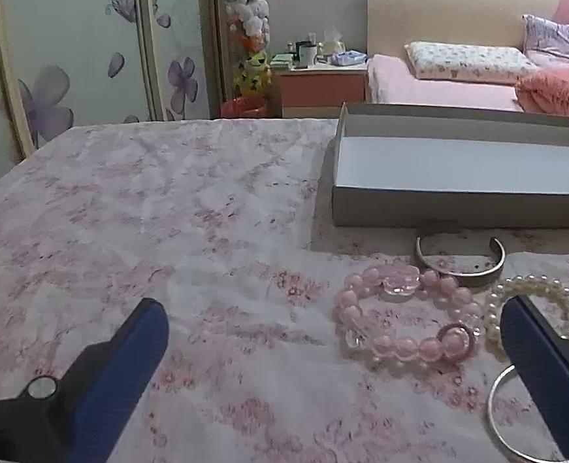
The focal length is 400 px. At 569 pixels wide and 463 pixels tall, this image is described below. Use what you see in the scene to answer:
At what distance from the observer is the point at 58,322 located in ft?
0.779

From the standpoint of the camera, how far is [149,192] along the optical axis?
37.4 centimetres

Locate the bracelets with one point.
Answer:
(406,320)

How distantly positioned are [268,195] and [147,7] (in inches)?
54.95

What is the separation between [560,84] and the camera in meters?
1.037

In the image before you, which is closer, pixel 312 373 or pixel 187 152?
pixel 312 373

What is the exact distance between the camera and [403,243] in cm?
28.5

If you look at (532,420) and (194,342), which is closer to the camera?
(532,420)

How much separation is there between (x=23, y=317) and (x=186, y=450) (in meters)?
0.162

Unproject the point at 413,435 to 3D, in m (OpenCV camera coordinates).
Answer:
(0.057, 0.098, 0.165)

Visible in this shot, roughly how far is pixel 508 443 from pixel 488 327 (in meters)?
0.074

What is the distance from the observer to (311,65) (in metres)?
1.929

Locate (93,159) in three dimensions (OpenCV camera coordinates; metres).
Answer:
(-0.240, -0.082, 0.454)

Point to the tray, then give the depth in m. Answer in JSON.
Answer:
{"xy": [494, 163], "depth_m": 0.378}

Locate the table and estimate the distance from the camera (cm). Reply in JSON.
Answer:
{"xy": [76, 222], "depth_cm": 34.0}

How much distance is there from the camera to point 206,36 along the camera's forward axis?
79.66 inches

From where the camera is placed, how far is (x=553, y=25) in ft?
5.425

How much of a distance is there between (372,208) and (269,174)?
0.425 feet

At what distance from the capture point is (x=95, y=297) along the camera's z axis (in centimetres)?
25.7

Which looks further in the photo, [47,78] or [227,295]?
[47,78]
